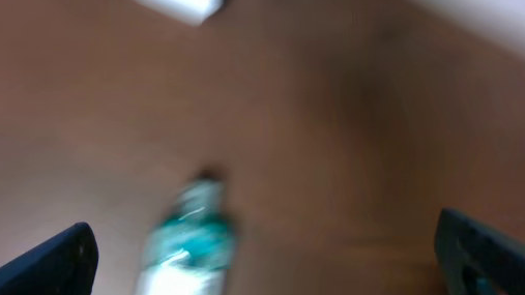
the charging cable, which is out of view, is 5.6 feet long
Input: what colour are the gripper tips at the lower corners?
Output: black
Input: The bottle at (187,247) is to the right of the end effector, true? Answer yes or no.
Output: No
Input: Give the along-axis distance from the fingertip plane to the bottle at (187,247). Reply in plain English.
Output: 16.1 cm ahead.
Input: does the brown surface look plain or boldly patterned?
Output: mostly plain, with blurry darker patches
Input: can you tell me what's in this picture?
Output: a blurry view of a brown surface with a teal and clear bottle-like object near the bottom, a whitish thing at the top edge and dark gripper tips in the lower corners.
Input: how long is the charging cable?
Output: the charging cable is 5.6 feet long.
